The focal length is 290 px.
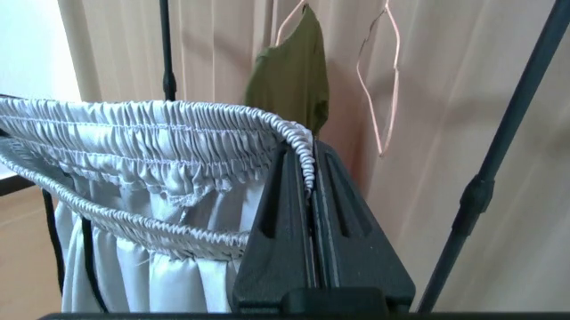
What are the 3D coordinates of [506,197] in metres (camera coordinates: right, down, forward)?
(0.470, 0.082, 0.601)

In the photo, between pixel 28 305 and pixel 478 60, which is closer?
pixel 478 60

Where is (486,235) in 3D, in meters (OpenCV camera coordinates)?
(0.466, 0.174, 0.652)

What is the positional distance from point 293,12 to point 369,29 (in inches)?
6.85

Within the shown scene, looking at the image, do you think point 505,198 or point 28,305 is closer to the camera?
point 505,198

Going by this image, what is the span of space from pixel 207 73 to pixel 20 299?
1.064m

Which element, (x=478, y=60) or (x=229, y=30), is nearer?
(x=478, y=60)

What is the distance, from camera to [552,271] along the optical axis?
623 mm

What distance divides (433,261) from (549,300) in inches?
9.53

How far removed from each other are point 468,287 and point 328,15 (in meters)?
0.746

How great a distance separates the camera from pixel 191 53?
814mm

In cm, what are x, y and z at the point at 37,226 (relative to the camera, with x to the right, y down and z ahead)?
(-113.3, 31.2, 132.2)

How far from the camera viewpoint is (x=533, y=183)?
0.567 metres

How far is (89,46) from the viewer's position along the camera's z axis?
1.020 m

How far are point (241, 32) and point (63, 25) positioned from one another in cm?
73.9

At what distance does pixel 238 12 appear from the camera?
71.7cm

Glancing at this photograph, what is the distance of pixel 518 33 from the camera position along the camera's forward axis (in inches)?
18.96

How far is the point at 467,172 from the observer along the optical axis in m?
0.615

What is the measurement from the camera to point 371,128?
0.678 metres

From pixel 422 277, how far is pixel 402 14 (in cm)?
66.0

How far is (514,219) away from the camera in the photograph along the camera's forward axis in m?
0.611
